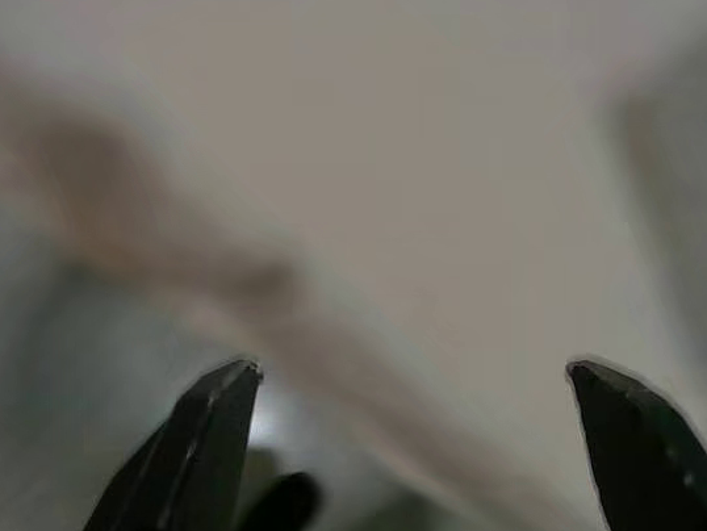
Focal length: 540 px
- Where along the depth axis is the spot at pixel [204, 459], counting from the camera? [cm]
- 8.0 centimeters
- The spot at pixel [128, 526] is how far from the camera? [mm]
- 66 millimeters
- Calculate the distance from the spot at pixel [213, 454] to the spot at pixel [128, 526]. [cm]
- 2.0 centimeters
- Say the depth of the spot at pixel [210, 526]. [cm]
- 8.1 centimeters
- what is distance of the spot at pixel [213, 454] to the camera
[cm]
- 8.5 centimeters
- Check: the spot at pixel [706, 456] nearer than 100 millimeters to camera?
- yes
